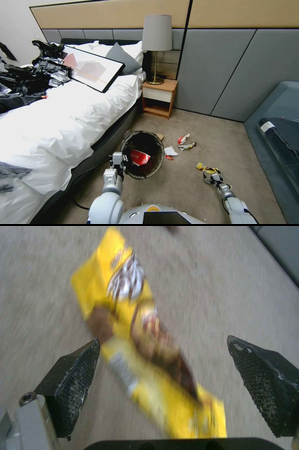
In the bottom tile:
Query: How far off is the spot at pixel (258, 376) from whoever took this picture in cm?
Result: Around 9.1 cm.
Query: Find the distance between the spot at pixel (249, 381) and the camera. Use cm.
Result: About 10.0 cm.
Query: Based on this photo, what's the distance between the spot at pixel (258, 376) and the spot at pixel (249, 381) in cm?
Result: They're about 1.0 cm apart.
